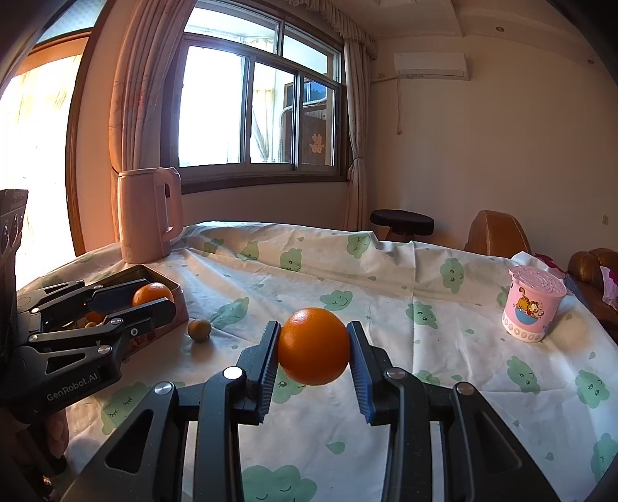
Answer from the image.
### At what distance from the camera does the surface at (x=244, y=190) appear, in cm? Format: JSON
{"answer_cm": 145.1}

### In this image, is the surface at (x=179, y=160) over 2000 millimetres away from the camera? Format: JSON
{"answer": false}

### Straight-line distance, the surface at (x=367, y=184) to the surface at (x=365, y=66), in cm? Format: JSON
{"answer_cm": 138.3}

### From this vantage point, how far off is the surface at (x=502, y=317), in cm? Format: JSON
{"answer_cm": 27.4}

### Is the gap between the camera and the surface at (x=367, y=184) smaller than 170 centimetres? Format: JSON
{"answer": false}

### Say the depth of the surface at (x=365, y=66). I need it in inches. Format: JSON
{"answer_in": 71.8}

